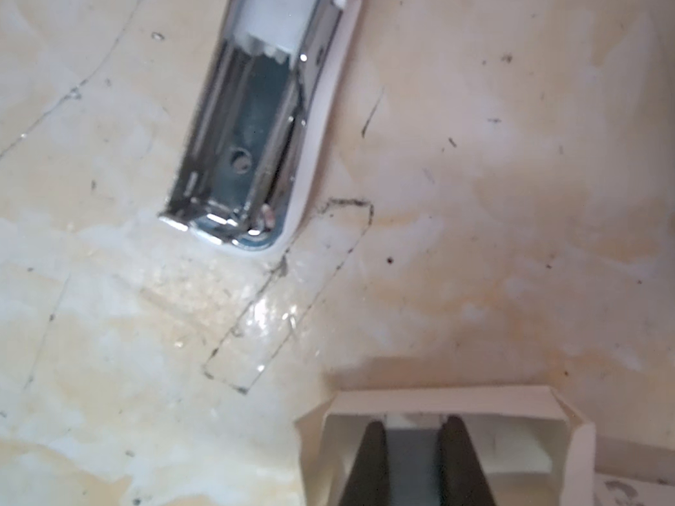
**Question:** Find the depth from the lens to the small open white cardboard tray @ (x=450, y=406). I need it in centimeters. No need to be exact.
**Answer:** Approximately 10 centimeters.

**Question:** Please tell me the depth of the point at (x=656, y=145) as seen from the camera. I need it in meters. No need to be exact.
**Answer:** I'd estimate 0.09 meters.

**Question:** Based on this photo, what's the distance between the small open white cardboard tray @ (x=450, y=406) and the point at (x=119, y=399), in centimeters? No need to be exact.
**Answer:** That's roughly 8 centimeters.

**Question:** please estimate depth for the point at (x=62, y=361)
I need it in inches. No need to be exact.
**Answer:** About 5 inches from the camera.

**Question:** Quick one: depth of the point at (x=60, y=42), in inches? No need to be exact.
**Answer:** I'd say 4 inches.

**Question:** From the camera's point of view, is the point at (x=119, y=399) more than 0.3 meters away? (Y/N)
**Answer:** N.

